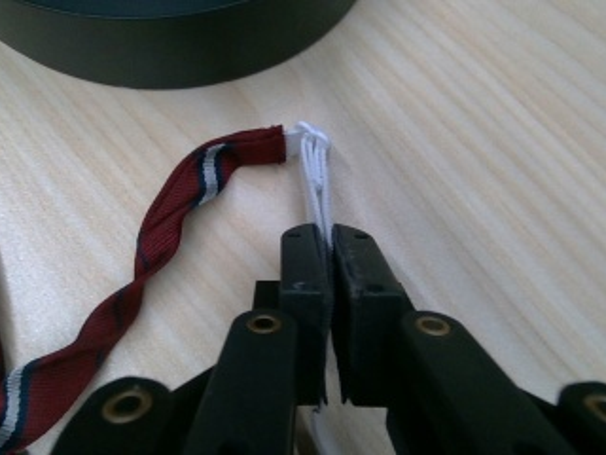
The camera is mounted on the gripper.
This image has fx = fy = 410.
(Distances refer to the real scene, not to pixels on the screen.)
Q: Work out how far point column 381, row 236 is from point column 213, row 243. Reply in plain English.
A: Somewhere around 0.047 metres.
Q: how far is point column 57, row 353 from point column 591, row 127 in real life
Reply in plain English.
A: Around 0.168 metres.
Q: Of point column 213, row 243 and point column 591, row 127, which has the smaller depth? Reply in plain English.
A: Point column 213, row 243.
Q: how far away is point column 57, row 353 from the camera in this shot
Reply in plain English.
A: Maybe 0.092 metres.
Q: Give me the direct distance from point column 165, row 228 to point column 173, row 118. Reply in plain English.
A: I get 0.034 metres.
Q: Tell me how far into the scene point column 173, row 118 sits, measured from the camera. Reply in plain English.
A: 0.119 metres from the camera.
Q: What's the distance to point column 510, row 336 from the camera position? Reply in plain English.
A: I'd say 0.117 metres.
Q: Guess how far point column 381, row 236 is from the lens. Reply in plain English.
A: I'd estimate 0.119 metres.
